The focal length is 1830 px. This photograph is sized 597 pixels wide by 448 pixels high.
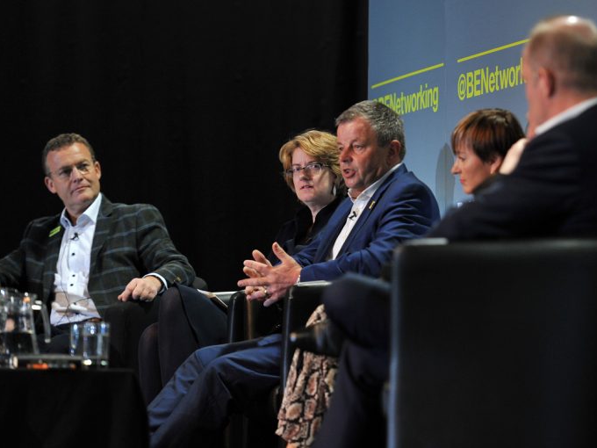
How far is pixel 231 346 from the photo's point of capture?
6885 millimetres

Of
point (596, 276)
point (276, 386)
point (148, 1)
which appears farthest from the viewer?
point (148, 1)

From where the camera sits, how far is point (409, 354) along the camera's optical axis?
355 centimetres

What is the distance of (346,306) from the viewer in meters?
3.99

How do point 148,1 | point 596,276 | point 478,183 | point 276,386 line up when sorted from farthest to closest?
point 148,1, point 276,386, point 478,183, point 596,276

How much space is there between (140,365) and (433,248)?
14.1ft

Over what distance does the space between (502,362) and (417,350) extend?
172 millimetres

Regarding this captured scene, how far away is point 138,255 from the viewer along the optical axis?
8.93 metres

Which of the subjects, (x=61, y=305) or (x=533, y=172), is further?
(x=61, y=305)

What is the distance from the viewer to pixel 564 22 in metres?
3.86

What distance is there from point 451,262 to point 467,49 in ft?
17.0

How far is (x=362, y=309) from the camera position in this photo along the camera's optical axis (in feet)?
13.1

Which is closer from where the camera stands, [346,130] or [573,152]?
[573,152]

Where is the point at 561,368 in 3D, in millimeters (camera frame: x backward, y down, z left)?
(-3439, 271, -493)

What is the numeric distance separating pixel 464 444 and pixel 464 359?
0.16 metres

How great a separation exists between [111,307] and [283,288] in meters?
1.19

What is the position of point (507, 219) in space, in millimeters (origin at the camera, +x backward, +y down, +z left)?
(-3616, -10, -413)

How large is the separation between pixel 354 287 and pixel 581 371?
0.71 meters

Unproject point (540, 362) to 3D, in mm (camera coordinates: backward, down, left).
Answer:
(-3450, 260, -455)

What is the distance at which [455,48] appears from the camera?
8.90 metres

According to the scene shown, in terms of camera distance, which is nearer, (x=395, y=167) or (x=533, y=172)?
(x=533, y=172)

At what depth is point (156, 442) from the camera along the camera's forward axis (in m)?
6.12

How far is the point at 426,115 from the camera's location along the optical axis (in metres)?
9.58
